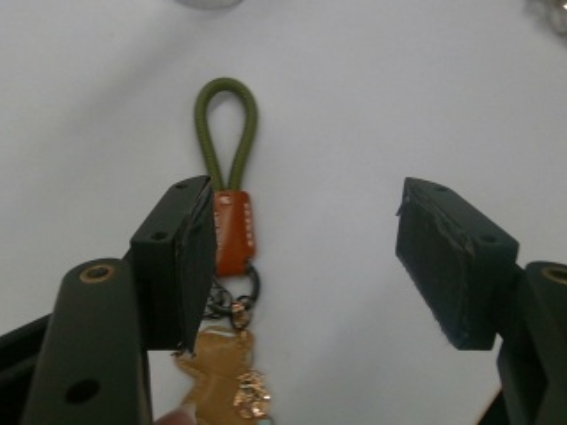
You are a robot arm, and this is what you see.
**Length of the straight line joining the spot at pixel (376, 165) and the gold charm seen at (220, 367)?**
13.0 cm

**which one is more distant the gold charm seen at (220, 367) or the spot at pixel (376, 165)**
the spot at pixel (376, 165)

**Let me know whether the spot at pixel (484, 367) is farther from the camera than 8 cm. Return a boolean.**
true

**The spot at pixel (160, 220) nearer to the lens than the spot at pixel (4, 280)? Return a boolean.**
true

